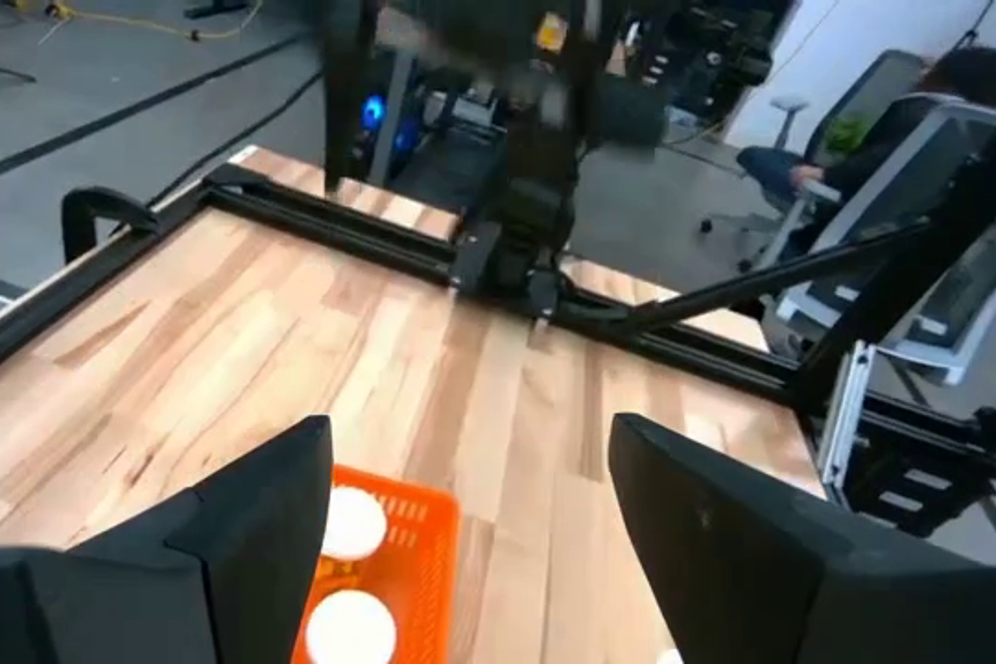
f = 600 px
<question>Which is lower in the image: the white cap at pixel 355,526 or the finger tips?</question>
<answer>the white cap at pixel 355,526</answer>
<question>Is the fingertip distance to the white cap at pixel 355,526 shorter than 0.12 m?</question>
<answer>nope</answer>
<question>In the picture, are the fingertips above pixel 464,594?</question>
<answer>yep</answer>
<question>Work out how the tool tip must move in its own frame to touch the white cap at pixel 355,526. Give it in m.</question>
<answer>left 0.05 m; down 0.17 m; forward 0.19 m</answer>
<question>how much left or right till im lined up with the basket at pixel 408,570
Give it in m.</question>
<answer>left 0.02 m</answer>
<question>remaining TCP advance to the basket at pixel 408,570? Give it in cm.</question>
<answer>23 cm</answer>
